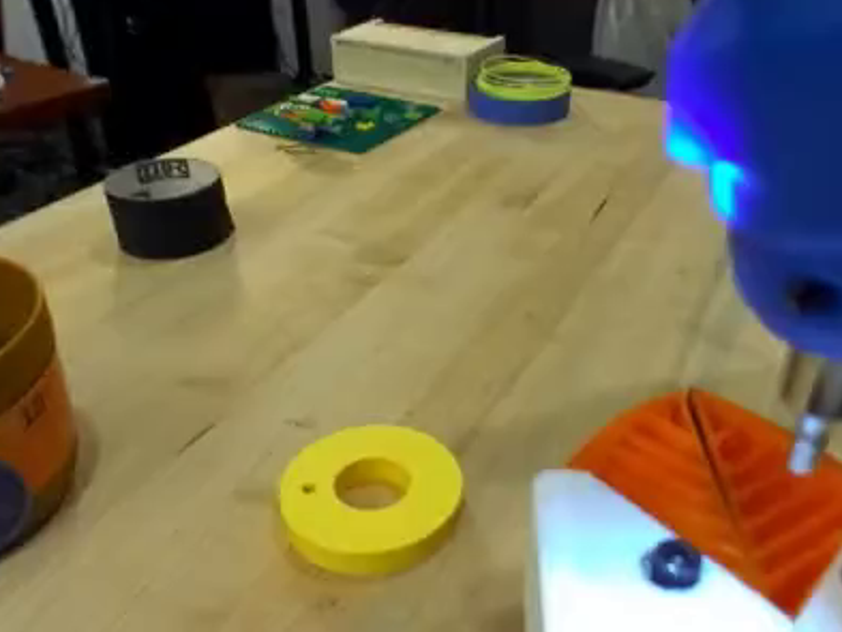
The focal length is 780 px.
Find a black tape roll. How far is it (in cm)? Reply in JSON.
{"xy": [168, 196], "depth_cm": 57.7}
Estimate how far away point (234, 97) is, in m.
2.180
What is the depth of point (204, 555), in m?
0.361
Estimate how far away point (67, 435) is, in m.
0.372
